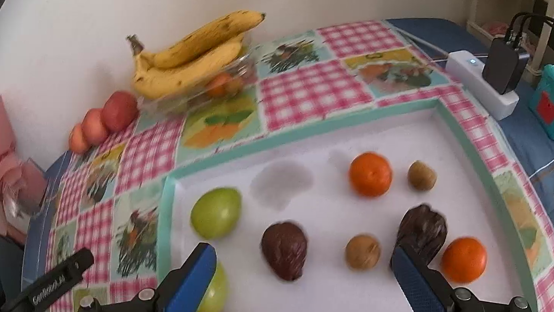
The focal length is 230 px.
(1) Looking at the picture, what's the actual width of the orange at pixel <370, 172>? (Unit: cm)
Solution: 3 cm
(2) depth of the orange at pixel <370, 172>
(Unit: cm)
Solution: 17 cm
